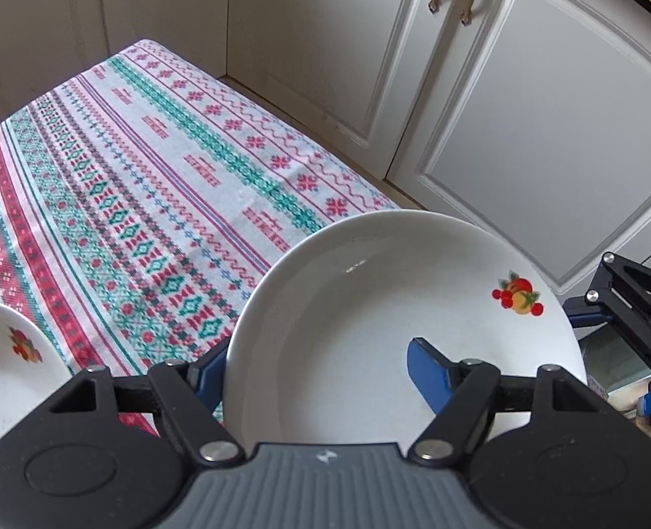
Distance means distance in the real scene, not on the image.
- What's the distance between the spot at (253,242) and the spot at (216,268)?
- Going straight from the spot at (253,242) to the spot at (216,268) covers 3 centimetres.
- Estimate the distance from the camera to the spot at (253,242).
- From the viewpoint of this photo, the spot at (253,242) is 23 centimetres away.
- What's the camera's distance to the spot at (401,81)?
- Seen from the camera, the spot at (401,81) lies at a depth of 68 centimetres.
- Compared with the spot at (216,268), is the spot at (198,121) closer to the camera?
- Nope
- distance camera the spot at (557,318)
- The spot at (557,318) sits 16 centimetres from the camera.
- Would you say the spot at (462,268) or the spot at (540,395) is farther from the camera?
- Comparing how far the spot at (462,268) and the spot at (540,395) are from the camera, the farther is the spot at (462,268).
